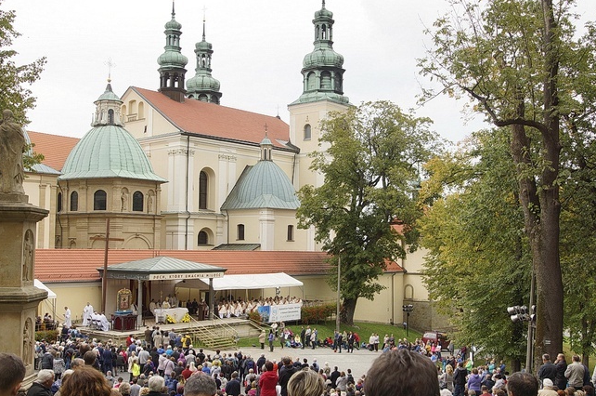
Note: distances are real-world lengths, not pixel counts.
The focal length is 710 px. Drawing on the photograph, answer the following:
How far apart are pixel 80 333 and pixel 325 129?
64.2 ft

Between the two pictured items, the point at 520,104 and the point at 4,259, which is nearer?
the point at 4,259

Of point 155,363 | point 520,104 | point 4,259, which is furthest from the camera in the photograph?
point 155,363

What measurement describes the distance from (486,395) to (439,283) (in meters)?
21.6

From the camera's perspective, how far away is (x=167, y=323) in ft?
110

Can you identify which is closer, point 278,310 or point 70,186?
point 278,310

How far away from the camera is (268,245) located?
5580 cm

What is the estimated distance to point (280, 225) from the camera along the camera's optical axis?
187 ft

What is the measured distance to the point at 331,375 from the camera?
16468 mm

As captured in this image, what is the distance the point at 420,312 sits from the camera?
164 feet

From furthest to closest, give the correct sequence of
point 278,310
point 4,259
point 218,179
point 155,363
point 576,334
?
point 218,179 → point 278,310 → point 576,334 → point 155,363 → point 4,259

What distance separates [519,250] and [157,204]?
32.4 m

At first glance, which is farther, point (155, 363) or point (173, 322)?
point (173, 322)

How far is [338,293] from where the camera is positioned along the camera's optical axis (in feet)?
128

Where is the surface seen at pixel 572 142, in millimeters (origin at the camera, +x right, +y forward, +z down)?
(6404, 16676, -1290)

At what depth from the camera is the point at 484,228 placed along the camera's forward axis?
2167 cm

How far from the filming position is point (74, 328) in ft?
96.6

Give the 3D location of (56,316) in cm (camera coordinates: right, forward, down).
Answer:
(-1092, 3212, 535)

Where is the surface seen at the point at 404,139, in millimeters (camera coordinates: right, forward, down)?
(6030, 40474, -3292)

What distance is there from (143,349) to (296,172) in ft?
152

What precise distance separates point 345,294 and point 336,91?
29.9 m

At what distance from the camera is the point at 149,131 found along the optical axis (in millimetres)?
59318

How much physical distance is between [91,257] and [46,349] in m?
18.1
